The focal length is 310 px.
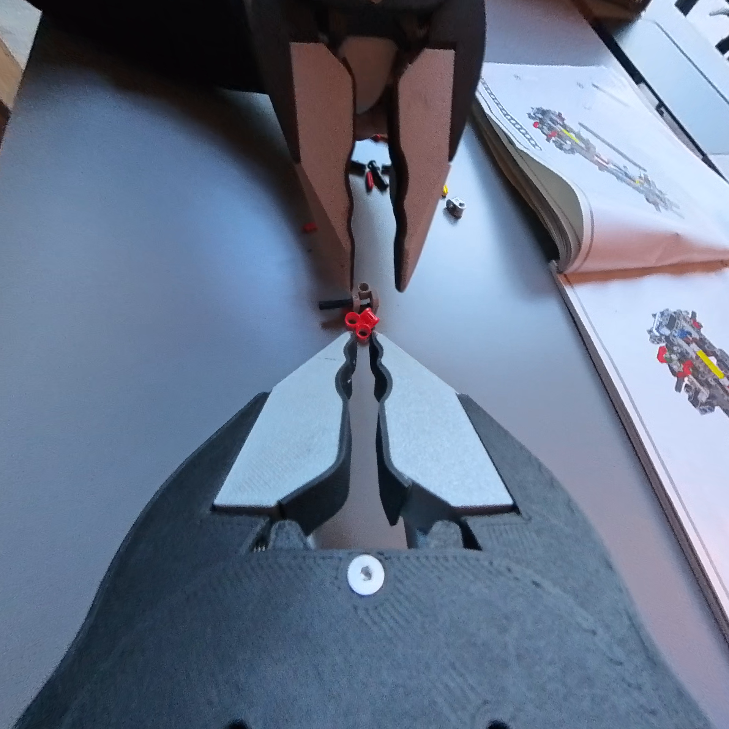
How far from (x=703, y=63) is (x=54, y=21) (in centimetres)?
70.1

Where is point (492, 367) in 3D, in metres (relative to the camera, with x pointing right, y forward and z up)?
(0.080, 0.191, -0.002)

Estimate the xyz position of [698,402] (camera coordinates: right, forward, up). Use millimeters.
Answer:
(212, 194, -24)

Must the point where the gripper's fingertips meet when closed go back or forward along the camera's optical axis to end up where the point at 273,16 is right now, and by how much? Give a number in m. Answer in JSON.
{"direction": "back", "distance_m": 0.034}

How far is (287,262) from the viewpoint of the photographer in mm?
201

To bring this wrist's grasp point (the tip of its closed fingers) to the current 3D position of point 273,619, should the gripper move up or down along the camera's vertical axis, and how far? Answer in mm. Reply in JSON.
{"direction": "down", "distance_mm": 51}

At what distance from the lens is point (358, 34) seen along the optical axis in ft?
0.43

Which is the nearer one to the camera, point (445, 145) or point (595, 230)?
point (445, 145)

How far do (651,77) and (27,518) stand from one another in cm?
66.2

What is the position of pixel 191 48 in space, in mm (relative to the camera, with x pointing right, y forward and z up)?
(-130, 231, 239)

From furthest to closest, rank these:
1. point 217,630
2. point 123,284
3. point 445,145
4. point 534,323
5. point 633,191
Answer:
point 633,191 → point 534,323 → point 123,284 → point 445,145 → point 217,630

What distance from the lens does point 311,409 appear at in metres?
0.09

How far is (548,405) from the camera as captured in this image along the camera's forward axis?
0.19m

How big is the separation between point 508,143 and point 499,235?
0.08 meters

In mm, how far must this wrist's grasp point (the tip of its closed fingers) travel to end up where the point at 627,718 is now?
133

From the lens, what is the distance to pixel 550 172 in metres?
0.21

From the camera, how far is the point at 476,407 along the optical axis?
0.09m

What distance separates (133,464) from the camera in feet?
0.48

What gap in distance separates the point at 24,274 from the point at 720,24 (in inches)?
122.79

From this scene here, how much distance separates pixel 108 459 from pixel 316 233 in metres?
0.18

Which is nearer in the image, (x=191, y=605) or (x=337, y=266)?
(x=191, y=605)

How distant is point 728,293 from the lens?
232 mm

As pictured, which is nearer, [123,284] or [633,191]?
[123,284]

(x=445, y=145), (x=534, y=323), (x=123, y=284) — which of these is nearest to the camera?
(x=445, y=145)

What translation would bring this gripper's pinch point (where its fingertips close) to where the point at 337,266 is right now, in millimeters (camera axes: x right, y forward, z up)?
(-14, 11, 38)

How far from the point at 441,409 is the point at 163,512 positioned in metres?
0.07

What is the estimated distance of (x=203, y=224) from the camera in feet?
0.67
